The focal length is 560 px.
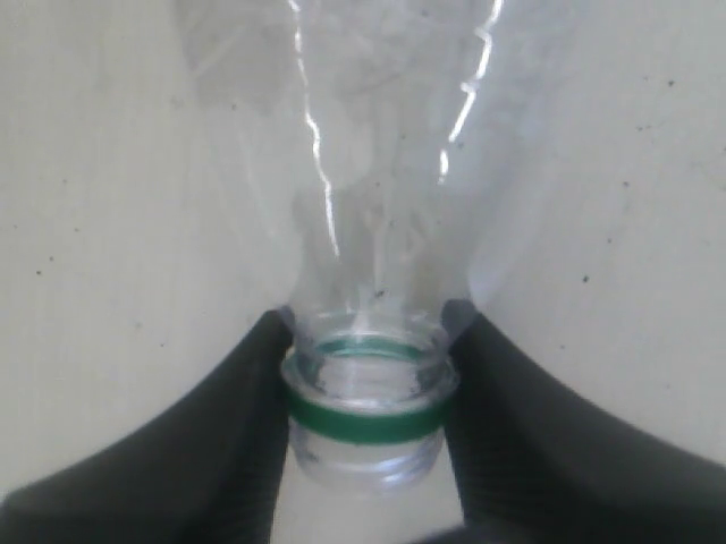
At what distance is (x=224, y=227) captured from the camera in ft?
0.482

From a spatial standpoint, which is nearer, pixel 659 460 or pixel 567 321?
pixel 659 460

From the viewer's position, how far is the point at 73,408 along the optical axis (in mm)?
174

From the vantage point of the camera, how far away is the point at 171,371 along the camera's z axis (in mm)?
160

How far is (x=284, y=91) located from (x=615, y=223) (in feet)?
0.265

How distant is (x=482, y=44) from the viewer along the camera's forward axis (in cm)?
12.0

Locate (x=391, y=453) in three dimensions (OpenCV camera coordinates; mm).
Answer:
(6, 41, 111)

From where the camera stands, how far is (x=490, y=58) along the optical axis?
4.72 inches

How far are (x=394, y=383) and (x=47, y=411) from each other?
0.129 meters

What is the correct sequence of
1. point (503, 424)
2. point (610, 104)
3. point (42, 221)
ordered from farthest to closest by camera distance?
1. point (42, 221)
2. point (610, 104)
3. point (503, 424)

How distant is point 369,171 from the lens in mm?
132

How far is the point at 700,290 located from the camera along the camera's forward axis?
117mm

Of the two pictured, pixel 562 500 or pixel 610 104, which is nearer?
pixel 562 500

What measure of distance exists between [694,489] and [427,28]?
0.097 m

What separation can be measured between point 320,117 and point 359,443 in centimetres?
7.4

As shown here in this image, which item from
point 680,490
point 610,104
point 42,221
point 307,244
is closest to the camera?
point 680,490

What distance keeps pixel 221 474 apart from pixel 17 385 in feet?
0.471

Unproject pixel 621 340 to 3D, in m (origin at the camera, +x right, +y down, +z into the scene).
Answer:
(0.057, 0.021, 0.123)

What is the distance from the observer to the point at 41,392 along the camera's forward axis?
0.581 ft

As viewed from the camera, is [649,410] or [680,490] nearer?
[680,490]

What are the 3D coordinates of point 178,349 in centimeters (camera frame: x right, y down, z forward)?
(-5.1, 2.9, 15.8)

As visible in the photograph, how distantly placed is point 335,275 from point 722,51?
93 mm

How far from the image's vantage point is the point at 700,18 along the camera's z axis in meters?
0.109
